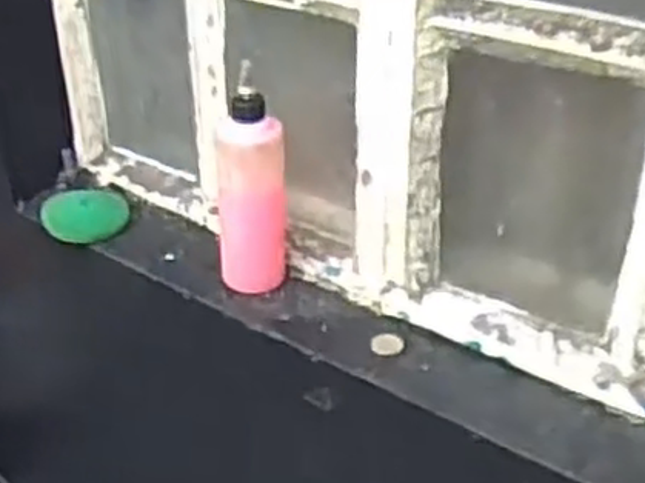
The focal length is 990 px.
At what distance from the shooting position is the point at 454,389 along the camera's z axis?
728 mm

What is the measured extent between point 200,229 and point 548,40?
389mm

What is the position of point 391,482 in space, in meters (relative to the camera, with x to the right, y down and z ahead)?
(0.060, 0.212, 0.881)

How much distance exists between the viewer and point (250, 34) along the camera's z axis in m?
0.782

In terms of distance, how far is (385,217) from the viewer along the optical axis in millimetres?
755

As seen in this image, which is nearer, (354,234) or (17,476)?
(354,234)

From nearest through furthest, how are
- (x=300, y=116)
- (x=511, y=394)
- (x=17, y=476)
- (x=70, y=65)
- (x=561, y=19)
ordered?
(x=561, y=19) → (x=511, y=394) → (x=300, y=116) → (x=70, y=65) → (x=17, y=476)

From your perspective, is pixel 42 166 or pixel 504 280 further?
pixel 42 166

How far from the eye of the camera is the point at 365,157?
29.55 inches

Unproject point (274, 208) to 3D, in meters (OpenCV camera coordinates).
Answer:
(-0.038, -0.026, 0.784)

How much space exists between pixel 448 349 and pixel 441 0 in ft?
0.857

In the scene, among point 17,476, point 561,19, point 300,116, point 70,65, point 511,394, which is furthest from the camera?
point 17,476

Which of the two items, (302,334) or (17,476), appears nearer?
(302,334)

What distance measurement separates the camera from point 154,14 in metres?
0.853

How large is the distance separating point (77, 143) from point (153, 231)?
136 millimetres

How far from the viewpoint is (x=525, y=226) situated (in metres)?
0.773

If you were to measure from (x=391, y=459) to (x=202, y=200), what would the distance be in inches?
11.19

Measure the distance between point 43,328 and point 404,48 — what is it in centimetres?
66.4

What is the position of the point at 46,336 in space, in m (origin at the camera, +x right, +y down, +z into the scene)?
(-0.333, 0.114, 1.162)

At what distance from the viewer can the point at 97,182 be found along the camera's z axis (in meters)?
0.964

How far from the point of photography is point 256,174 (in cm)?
75.0

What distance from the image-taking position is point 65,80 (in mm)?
917

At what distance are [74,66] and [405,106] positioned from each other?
36.9 centimetres
